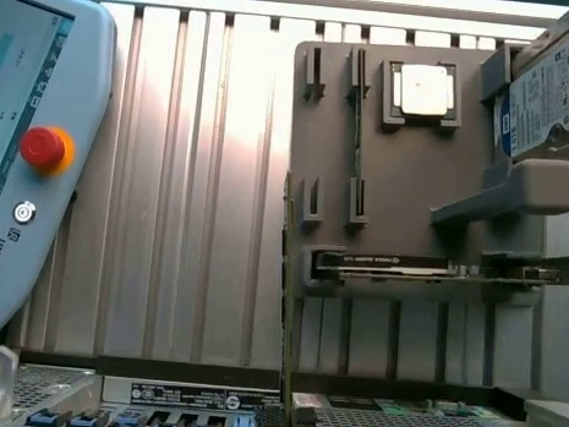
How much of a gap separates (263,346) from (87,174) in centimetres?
20.4

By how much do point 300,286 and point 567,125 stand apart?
0.214m

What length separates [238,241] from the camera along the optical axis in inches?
15.57

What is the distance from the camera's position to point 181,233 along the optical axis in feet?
1.293

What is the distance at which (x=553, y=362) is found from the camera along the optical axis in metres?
0.401

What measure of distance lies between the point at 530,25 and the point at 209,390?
1.386 ft

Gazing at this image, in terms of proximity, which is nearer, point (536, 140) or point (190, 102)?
point (536, 140)

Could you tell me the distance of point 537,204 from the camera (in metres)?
0.265

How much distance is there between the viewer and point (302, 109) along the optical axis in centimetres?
41.1

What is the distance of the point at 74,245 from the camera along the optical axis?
0.387 metres

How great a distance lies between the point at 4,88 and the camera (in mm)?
370

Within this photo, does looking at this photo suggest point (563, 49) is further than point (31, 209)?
No

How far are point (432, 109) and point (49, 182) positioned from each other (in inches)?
12.09

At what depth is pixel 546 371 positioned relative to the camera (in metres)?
0.400

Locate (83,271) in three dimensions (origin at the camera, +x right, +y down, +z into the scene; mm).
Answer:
(-164, 47, 384)

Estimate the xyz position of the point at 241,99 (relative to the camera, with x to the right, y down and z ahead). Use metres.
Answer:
(-0.037, -0.097, 0.416)

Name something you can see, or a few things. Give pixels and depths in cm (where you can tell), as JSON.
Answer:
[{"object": "square chip", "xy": [420, 91], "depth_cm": 40.3}, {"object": "blue-labelled hard drive", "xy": [567, 88], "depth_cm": 31.7}, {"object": "ram", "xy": [289, 304]}]

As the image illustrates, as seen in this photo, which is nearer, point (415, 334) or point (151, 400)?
point (151, 400)
